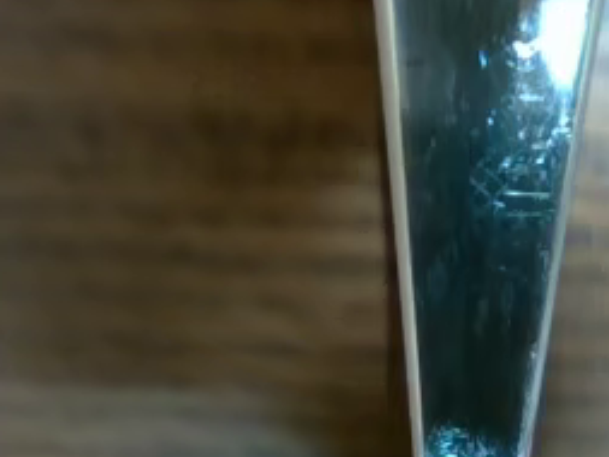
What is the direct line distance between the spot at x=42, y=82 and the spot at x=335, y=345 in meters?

0.033

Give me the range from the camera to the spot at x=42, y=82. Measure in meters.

0.069

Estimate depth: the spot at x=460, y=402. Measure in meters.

0.077

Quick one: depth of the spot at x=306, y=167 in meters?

0.069

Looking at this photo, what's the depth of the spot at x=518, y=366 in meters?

0.074

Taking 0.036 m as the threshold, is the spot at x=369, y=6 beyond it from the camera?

Yes.

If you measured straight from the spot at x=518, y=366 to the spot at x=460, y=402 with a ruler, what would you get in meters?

0.007

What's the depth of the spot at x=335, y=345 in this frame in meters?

0.077

